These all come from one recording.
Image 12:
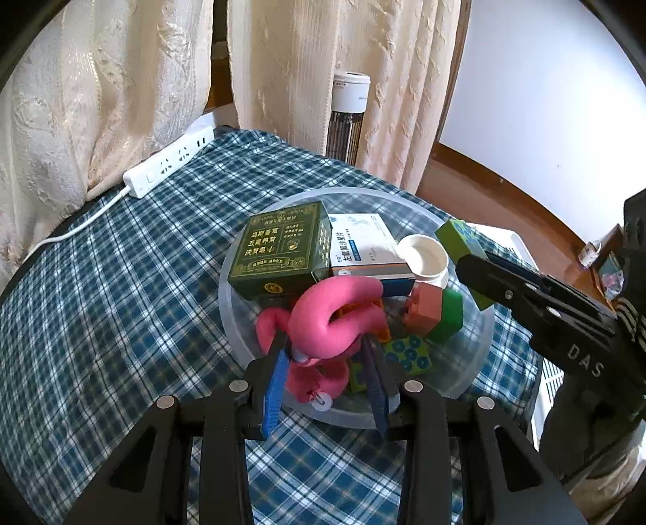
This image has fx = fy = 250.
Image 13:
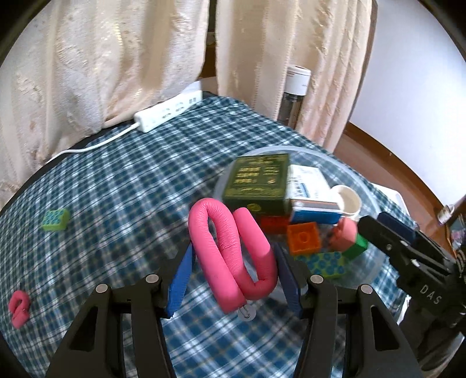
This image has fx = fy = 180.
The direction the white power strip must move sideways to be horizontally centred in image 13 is right.
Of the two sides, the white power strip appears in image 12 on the left.
